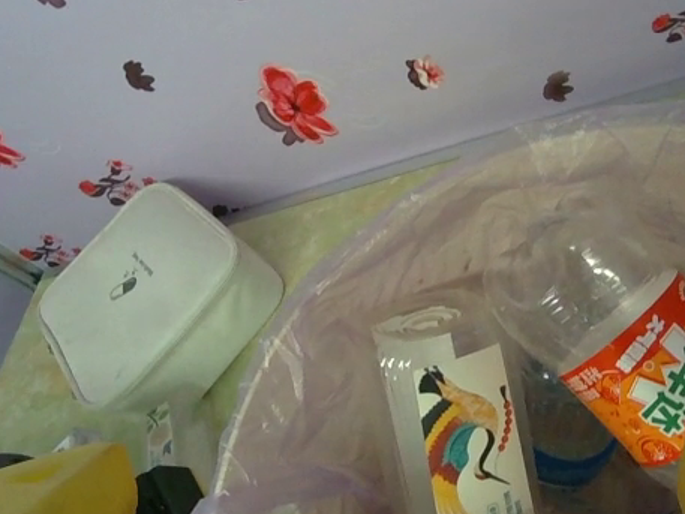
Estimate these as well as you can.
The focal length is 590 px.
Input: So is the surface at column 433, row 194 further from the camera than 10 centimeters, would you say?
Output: Yes
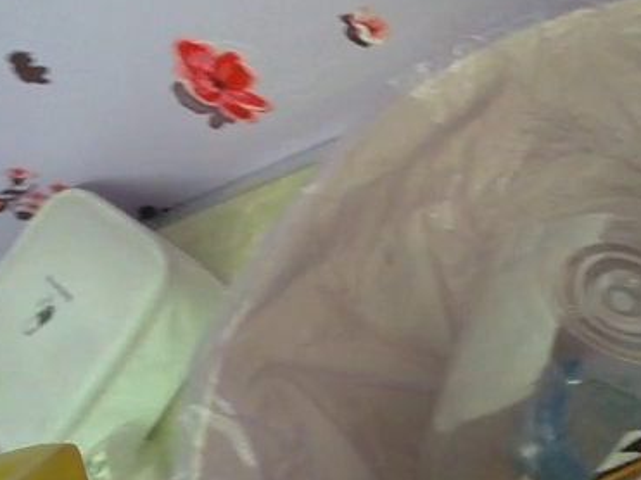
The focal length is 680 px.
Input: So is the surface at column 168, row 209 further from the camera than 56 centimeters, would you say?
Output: Yes
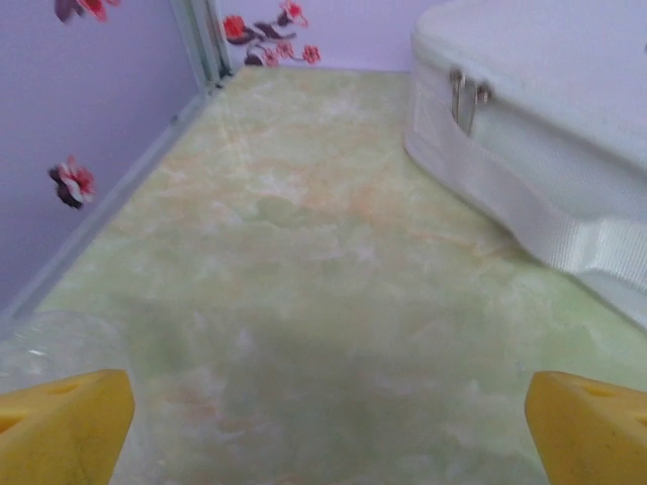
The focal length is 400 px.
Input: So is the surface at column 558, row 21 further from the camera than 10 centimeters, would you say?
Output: Yes
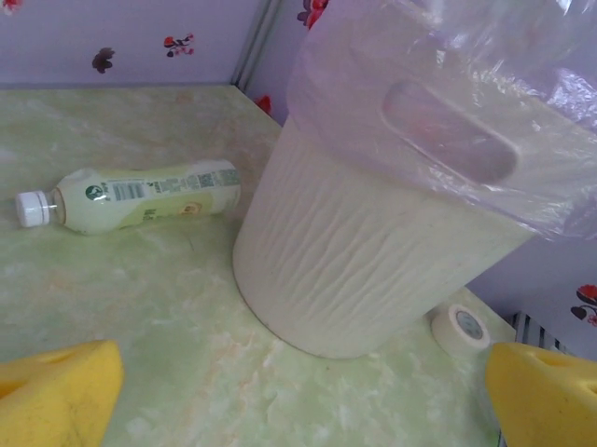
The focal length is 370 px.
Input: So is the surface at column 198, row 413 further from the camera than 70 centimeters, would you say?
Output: No
